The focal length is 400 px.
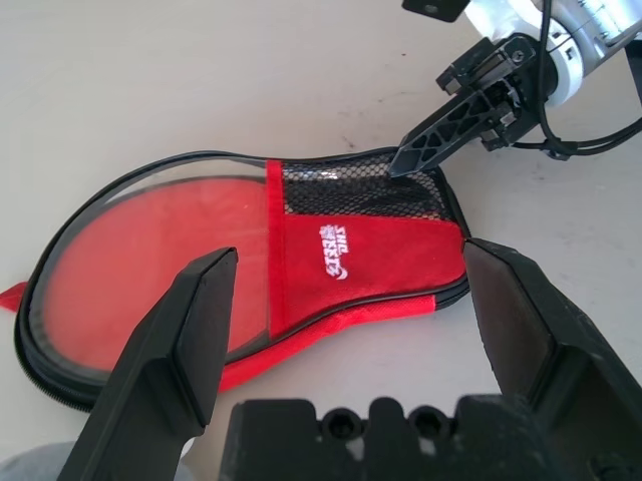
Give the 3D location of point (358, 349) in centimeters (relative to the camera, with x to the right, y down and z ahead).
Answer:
(2.2, 6.8, 25.0)

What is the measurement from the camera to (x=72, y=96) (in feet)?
1.61

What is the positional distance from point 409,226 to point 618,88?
34.0 centimetres

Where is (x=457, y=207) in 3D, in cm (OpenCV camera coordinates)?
(10.1, -2.5, 29.9)

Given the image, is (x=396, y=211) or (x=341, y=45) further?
(x=341, y=45)

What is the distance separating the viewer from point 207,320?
0.10 meters

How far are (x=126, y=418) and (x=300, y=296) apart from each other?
194 millimetres

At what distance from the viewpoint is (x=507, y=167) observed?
14.42 inches

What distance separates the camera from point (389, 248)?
0.910ft

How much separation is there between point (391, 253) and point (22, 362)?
0.824 ft

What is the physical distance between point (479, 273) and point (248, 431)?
0.08 m

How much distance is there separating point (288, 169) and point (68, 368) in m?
0.21

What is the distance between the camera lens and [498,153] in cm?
38.1

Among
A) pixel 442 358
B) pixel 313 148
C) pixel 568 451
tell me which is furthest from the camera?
pixel 313 148

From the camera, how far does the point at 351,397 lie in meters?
0.23

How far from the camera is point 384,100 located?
0.46 meters

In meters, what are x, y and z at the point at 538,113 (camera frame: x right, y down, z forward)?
(0.152, -0.090, 0.280)

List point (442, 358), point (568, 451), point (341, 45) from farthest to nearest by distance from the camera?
1. point (341, 45)
2. point (442, 358)
3. point (568, 451)

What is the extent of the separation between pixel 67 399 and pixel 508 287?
10.14 inches

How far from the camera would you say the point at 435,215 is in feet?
0.96

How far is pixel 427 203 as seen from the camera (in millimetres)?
300

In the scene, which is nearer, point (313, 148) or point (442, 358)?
point (442, 358)
